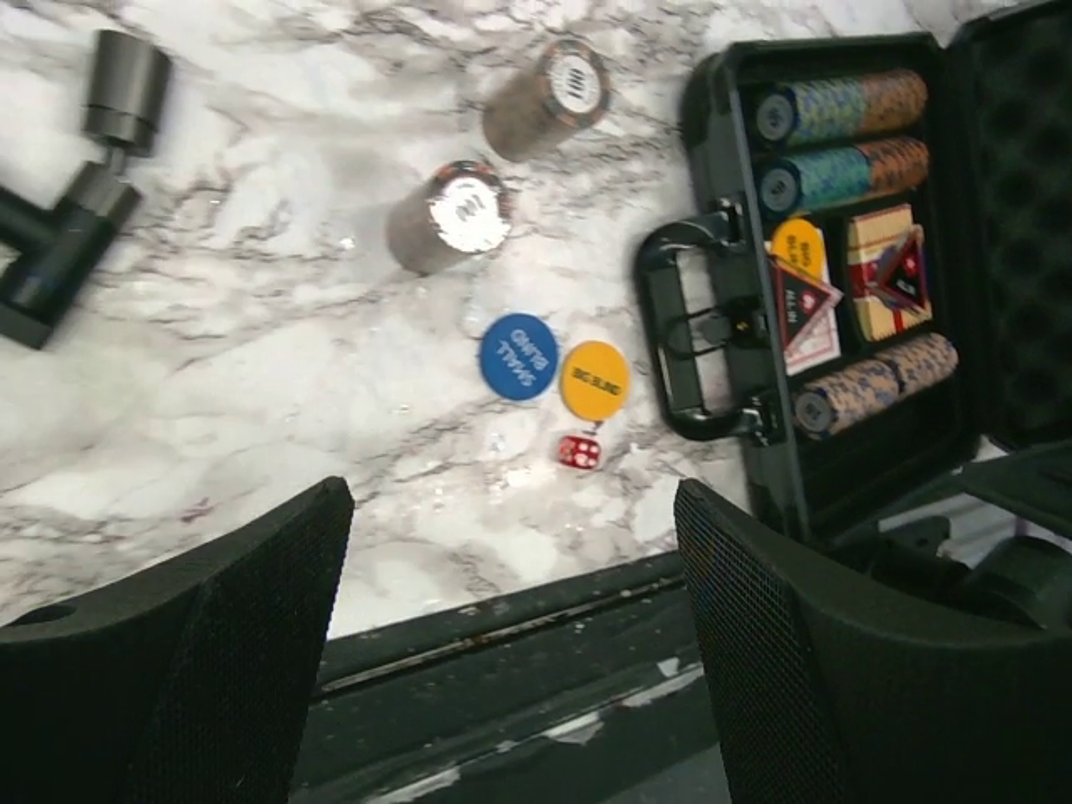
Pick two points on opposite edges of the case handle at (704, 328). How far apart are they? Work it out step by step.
Real size ≈ 6.9 cm
Edges: (647, 340), (760, 318)
Size in pixels = √((760 − 647)² + (340 − 318)²) = 115 px
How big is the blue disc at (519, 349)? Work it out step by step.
Real size ≈ 4.8 cm
Edges: (519, 314), (519, 399)
Size in pixels = 399 − 314 = 85 px
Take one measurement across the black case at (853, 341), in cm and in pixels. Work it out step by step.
Real size ≈ 32.3 cm
Edges: (853, 39), (853, 525)
Size in pixels = 525 − 39 = 486 px
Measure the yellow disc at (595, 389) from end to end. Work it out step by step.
Real size ≈ 4.7 cm
Edges: (595, 342), (595, 421)
Size in pixels = 421 − 342 = 79 px
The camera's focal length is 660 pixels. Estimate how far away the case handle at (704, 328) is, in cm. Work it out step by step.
Depth = focal length × real size ÷ size in pixels = 660 × 6.9 ÷ 115 = 39.6 cm
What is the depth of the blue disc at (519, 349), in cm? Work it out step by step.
Depth = focal length × real size ÷ size in pixels = 660 × 4.8 ÷ 85 = 37.3 cm
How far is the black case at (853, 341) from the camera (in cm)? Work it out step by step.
Depth = focal length × real size ÷ size in pixels = 660 × 32.3 ÷ 486 = 43.9 cm
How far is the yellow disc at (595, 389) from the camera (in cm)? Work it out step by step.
Depth = focal length × real size ÷ size in pixels = 660 × 4.7 ÷ 79 = 39.3 cm
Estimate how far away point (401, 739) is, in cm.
35.5
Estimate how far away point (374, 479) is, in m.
0.338
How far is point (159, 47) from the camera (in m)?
0.260
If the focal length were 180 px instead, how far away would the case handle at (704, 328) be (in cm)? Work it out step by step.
Depth = focal length × real size ÷ size in pixels = 180 × 6.9 ÷ 115 = 10.8 cm
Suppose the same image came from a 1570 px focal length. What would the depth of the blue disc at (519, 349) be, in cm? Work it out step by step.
Depth = focal length × real size ÷ size in pixels = 1570 × 4.8 ÷ 85 = 88.7 cm
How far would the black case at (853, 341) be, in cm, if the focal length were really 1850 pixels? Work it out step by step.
Depth = focal length × real size ÷ size in pixels = 1850 × 32.3 ÷ 486 = 123.0 cm
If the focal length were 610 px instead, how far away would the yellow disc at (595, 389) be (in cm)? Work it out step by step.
Depth = focal length × real size ÷ size in pixels = 610 × 4.7 ÷ 79 = 36.3 cm
